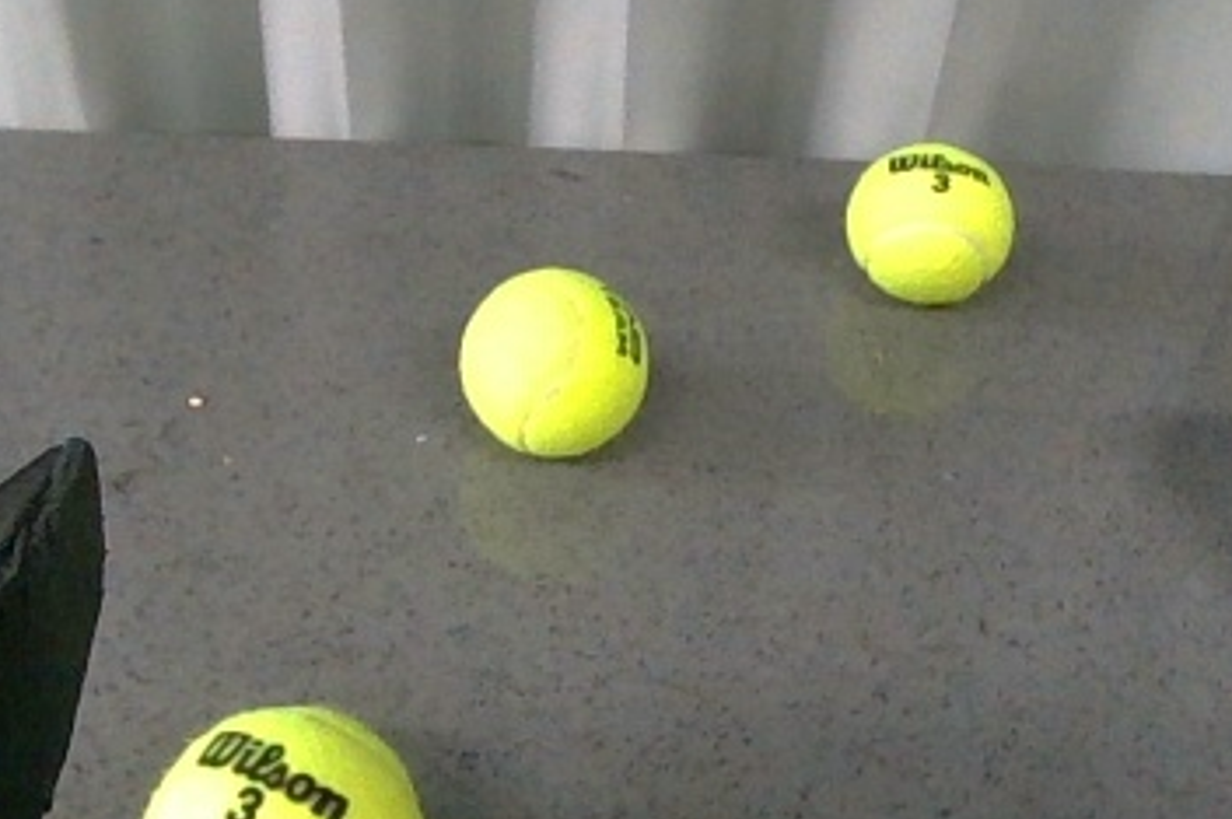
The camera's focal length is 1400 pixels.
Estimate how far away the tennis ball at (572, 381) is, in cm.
48.6
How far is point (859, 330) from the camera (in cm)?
59.0
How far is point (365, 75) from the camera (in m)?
0.682
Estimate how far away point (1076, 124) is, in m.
0.724
